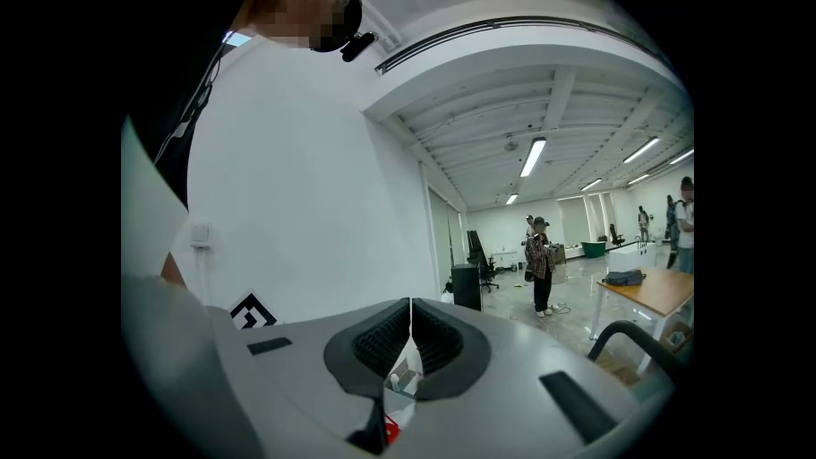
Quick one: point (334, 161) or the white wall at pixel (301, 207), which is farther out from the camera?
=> Point (334, 161), it's more distant.
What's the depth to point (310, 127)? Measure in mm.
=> 561 mm.
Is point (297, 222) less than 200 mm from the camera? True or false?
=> false
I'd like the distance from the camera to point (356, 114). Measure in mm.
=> Looks like 878 mm.
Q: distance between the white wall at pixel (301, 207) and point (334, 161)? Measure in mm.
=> approx 368 mm
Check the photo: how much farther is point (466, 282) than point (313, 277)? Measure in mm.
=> About 1264 mm further away.
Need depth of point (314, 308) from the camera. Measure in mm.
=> Point (314, 308) sits about 505 mm away.
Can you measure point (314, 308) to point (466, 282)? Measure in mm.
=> Close to 1830 mm.
